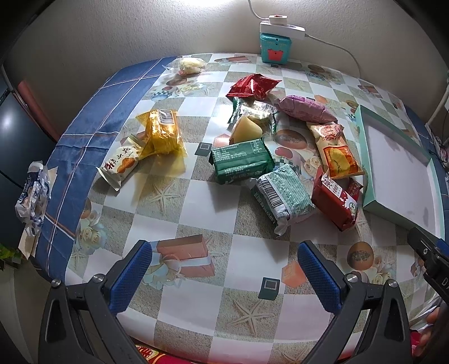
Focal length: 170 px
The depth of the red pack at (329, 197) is 16.2 centimeters.
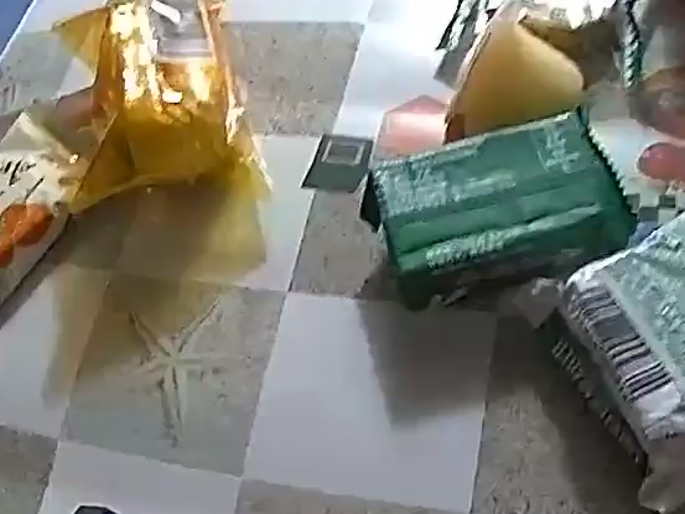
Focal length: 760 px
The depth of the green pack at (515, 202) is 21.7 centimeters.
